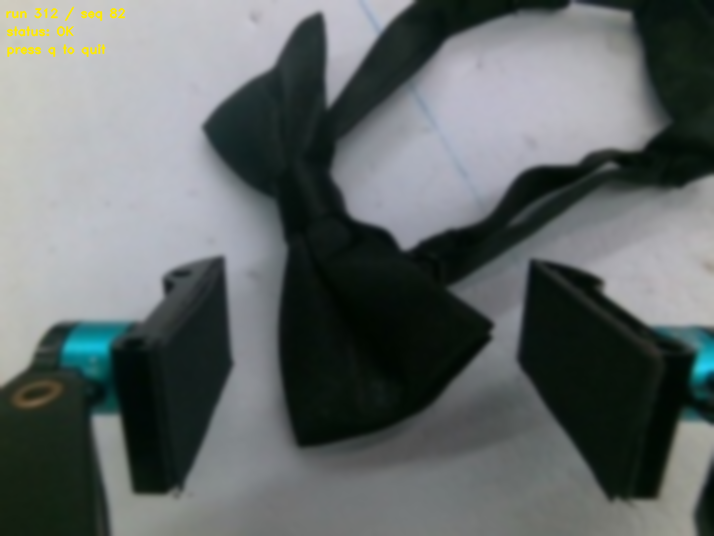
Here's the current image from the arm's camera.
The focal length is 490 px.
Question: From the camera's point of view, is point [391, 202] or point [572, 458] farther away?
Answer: Point [391, 202]

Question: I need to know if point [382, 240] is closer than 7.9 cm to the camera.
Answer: Nope

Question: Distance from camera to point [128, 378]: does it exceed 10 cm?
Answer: Nope

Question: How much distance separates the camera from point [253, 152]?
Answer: Roughly 12.8 cm

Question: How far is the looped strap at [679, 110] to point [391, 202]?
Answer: Roughly 7.1 cm

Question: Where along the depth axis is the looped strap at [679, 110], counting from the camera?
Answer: Roughly 11.9 cm

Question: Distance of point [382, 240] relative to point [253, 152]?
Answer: Roughly 4.5 cm

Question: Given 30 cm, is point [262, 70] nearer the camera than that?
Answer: Yep

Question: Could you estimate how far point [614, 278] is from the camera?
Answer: Roughly 11.6 cm

